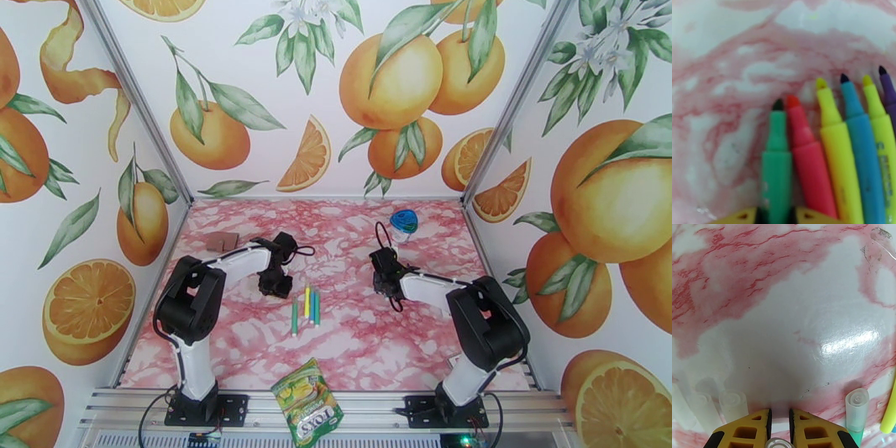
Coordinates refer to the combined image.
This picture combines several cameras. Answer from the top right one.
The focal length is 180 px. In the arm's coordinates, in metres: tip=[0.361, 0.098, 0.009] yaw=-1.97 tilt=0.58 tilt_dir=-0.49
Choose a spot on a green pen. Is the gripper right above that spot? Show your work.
Green pen: pixel (776, 166)
Spot straight below the gripper: (782, 216)
Gap right in the picture ≈ -0.003 m
Gap up in the picture ≈ 0.030 m
Picture right, in the arm's axes = (cos(yaw), sin(yaw)) = (cos(-1.97), sin(-1.97)) = (-0.389, -0.921)
Picture up, in the arm's axes = (-sin(yaw), cos(yaw)) = (0.921, -0.389)
Move = gap right × picture right + gap up × picture up = -0.003 × (-0.389, -0.921) + 0.030 × (0.921, -0.389) = (0.029, -0.009) m
Goal = tip + move = (0.361, 0.098) + (0.029, -0.009) = (0.390, 0.089) m
Length of the move = √(0.029² + (-0.009)²) = 0.030 m
Lined up (within 0.02 m)? 0.030 ≥ 0.02, so no
